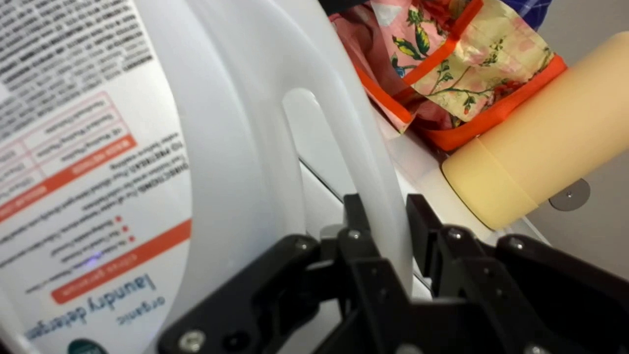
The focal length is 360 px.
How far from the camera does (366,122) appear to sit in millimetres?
142

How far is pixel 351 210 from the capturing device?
0.149m

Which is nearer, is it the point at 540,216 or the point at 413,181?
the point at 413,181

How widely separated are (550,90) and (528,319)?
32.4 centimetres

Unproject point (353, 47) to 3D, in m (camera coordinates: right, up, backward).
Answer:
(0.032, 0.116, -0.322)

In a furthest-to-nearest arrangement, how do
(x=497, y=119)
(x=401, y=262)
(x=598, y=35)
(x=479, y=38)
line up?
(x=598, y=35) → (x=497, y=119) → (x=479, y=38) → (x=401, y=262)

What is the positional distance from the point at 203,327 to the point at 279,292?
0.025m

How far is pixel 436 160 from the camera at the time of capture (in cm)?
40.3

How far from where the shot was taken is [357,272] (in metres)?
0.098

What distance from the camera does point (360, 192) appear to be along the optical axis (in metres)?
0.151

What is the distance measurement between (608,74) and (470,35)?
126 mm

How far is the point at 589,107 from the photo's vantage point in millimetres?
305

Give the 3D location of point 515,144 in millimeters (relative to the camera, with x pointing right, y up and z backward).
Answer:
(183, 31, -333)

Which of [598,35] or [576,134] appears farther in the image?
[598,35]

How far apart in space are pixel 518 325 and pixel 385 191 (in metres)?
0.077

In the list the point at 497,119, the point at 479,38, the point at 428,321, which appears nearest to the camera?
the point at 428,321

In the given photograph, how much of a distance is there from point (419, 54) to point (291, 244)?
229mm

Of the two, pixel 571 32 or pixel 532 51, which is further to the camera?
pixel 571 32

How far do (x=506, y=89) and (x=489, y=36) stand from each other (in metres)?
0.079

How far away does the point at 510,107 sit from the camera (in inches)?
13.78

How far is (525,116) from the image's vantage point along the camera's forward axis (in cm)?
33.8

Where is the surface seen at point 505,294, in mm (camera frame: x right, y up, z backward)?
(47, -29, -90)

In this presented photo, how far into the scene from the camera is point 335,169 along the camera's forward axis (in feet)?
0.754
